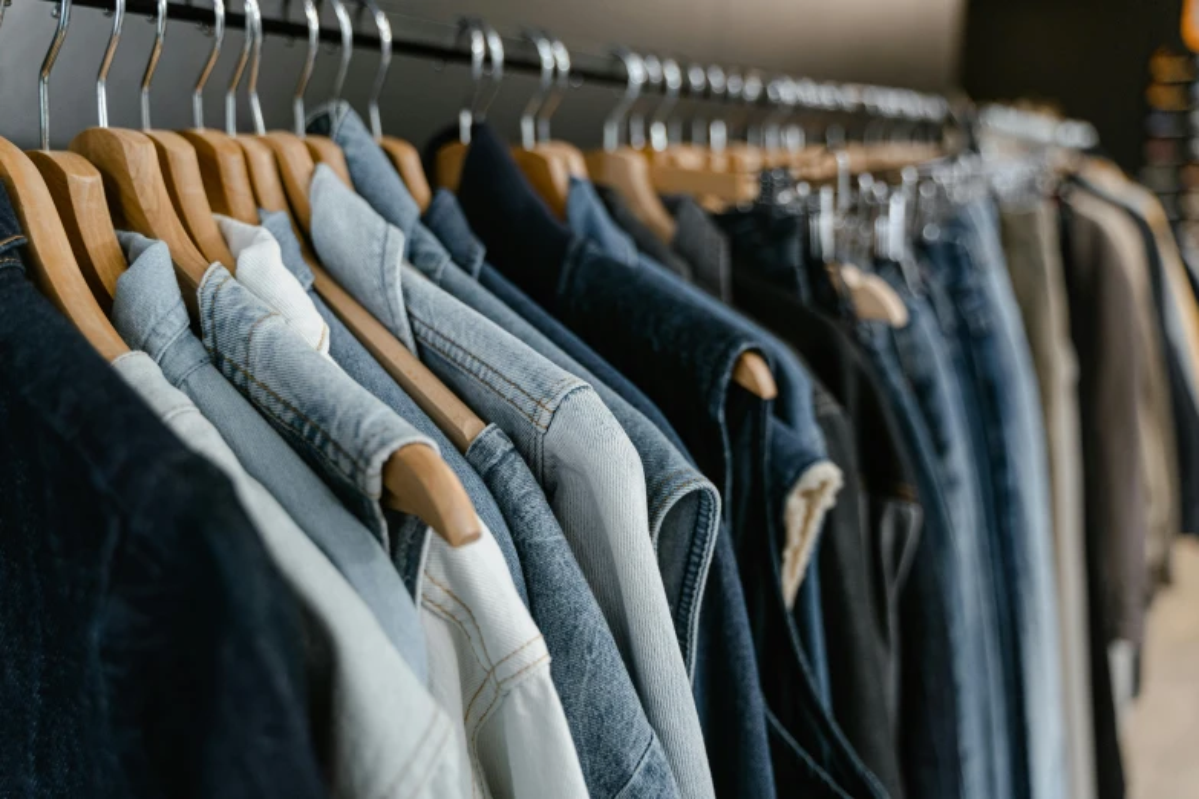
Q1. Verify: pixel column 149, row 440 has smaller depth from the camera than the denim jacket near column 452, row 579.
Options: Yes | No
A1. Yes

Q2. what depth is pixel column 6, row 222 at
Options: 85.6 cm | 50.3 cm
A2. 85.6 cm

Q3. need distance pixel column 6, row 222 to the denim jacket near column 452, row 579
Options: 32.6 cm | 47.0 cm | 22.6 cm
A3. 32.6 cm

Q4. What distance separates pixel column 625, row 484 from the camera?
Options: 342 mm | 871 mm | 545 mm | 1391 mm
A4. 871 mm

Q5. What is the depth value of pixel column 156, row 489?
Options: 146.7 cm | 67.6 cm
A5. 67.6 cm

